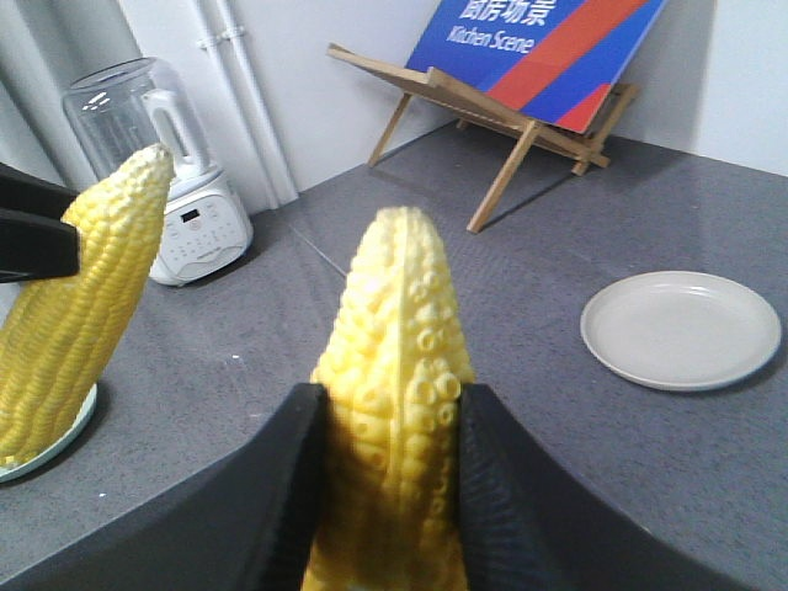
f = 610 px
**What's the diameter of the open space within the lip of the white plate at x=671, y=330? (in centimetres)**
17.8 centimeters

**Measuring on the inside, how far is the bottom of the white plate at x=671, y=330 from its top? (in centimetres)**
1.9 centimeters

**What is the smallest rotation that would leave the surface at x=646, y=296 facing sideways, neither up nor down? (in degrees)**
68 deg

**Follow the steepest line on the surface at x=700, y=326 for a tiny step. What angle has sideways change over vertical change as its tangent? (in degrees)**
87 deg

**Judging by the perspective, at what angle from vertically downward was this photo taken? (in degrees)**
56 deg

